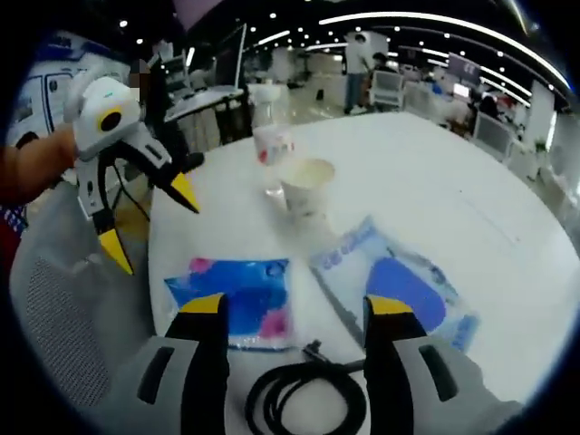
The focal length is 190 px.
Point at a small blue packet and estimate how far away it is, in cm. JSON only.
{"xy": [252, 285], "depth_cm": 18.6}
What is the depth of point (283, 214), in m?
0.29
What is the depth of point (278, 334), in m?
0.16
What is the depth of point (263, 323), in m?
0.16
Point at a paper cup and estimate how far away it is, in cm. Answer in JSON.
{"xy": [304, 177], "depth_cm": 21.9}
